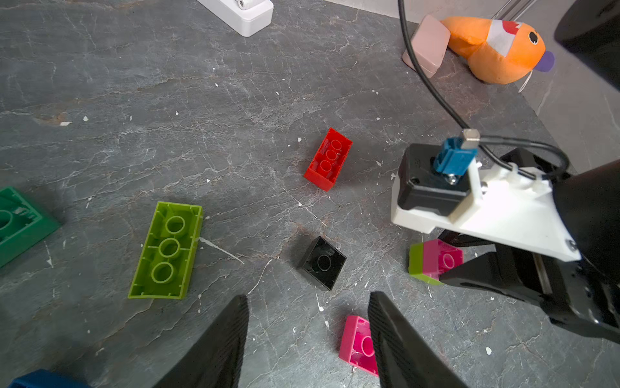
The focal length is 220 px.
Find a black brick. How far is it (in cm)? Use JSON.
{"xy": [322, 262], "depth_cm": 19.5}
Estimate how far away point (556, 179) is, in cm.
12.4
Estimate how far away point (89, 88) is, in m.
0.209
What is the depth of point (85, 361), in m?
0.140
